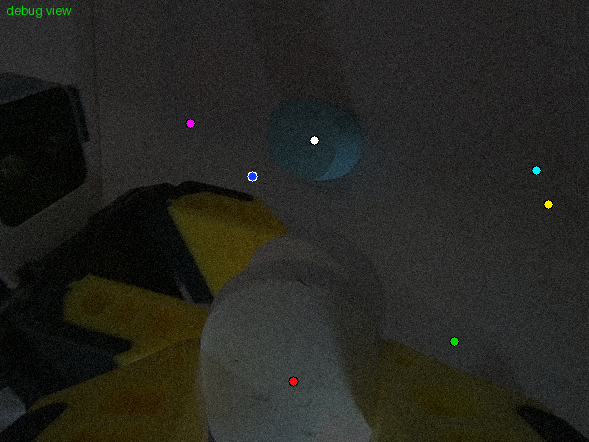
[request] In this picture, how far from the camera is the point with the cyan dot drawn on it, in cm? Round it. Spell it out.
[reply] fifteen centimetres
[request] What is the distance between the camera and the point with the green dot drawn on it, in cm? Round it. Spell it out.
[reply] eighteen centimetres
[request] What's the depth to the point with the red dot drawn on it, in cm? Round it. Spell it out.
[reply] eight centimetres
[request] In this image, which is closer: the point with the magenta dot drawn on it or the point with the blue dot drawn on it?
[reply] the point with the blue dot drawn on it
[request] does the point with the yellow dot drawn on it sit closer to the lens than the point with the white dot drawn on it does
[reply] yes
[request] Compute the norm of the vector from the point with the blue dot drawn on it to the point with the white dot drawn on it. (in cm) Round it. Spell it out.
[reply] ten centimetres
